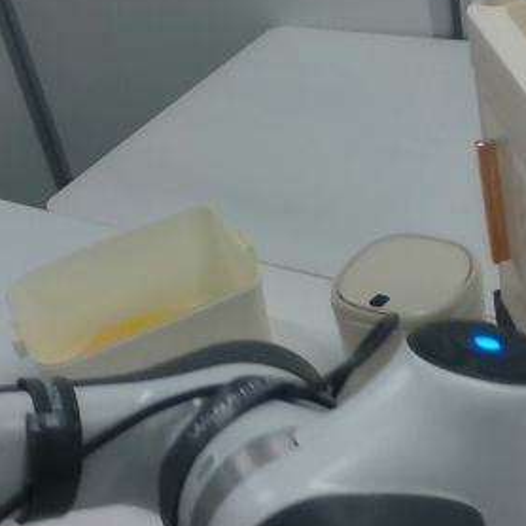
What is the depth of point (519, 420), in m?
0.460
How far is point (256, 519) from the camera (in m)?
0.450
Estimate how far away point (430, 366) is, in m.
0.472
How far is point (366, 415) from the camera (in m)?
0.472
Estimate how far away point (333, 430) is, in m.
0.474
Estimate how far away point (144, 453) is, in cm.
54.1
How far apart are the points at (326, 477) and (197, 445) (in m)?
0.076
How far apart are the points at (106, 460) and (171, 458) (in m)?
0.033
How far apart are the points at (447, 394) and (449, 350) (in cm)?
2.3
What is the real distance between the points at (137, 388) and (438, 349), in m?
0.150
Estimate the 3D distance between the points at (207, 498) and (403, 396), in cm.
9.3
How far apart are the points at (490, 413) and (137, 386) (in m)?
0.175
